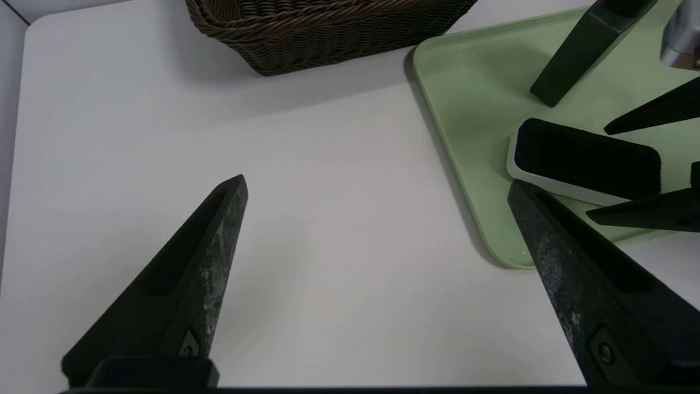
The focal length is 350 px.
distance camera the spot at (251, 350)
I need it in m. 0.290 meters
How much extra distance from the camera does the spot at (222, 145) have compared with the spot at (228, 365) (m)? 0.076 meters
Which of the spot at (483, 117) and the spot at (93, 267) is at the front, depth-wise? The spot at (93, 267)
